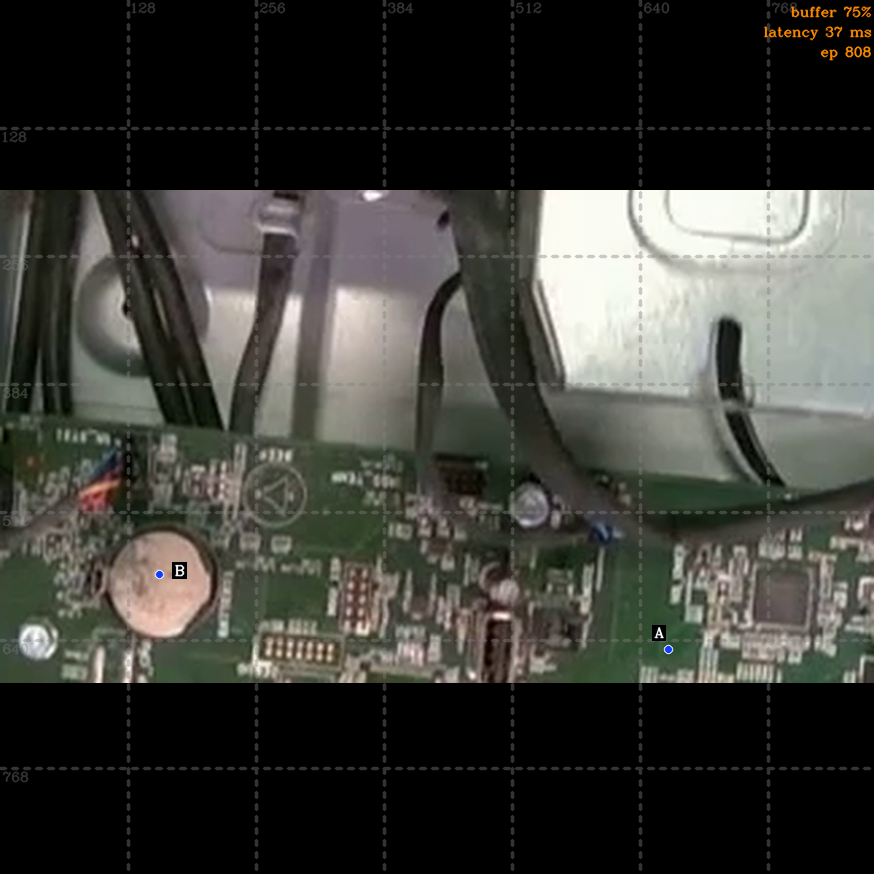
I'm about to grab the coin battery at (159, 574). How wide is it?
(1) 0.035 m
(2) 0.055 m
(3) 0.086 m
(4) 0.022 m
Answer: (4)
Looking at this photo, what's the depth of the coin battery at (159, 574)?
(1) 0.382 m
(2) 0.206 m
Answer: (2)
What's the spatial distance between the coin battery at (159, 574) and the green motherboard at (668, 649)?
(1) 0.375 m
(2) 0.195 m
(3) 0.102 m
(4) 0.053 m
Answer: (3)
